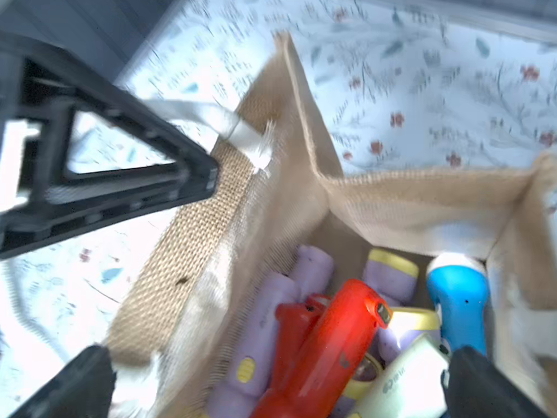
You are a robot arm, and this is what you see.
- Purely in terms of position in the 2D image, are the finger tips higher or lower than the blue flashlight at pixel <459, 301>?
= lower
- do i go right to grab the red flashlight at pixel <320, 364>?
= yes
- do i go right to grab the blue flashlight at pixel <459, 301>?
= yes
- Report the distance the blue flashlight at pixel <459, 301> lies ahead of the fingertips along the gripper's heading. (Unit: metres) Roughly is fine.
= 0.14
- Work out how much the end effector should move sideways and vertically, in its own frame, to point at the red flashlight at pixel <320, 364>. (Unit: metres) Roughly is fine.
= right by 0.02 and down by 0.12
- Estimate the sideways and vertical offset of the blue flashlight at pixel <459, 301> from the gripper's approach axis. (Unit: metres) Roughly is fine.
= right by 0.13 and down by 0.12
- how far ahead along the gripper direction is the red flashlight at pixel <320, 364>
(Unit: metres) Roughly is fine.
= 0.09
